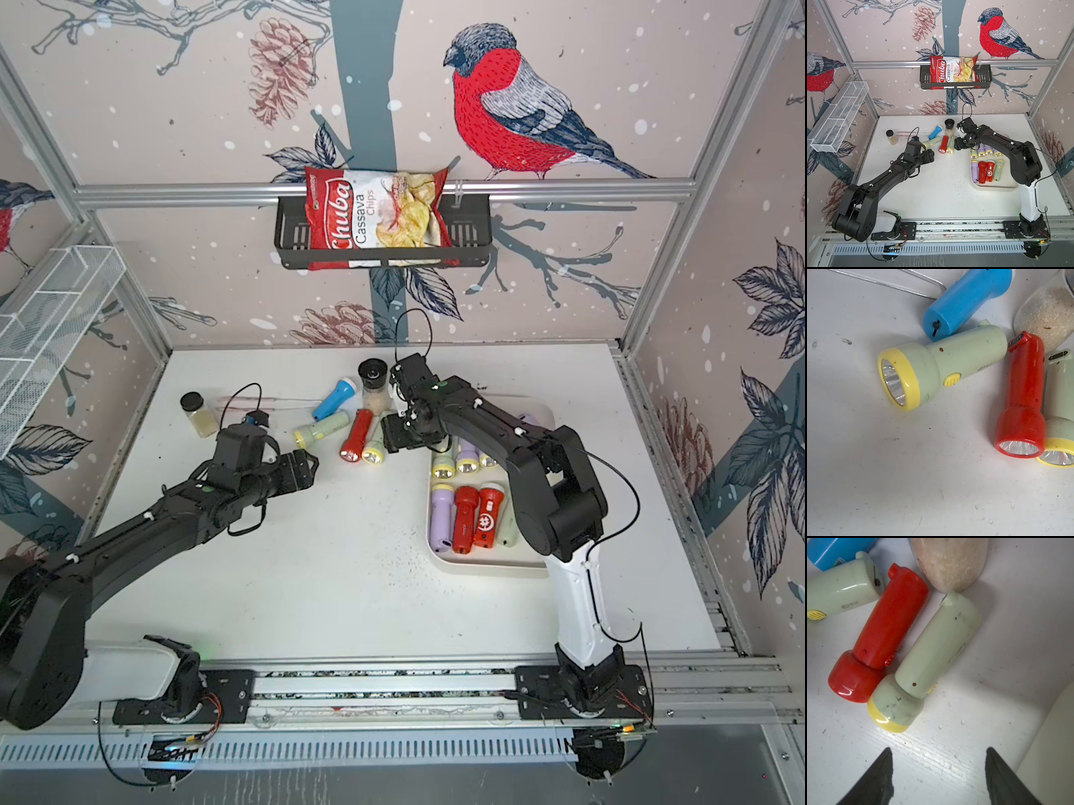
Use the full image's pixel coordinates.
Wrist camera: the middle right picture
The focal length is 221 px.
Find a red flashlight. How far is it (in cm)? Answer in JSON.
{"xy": [1021, 399], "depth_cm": 20.3}
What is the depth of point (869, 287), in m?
0.21
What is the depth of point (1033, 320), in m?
0.24
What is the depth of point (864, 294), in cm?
20.2
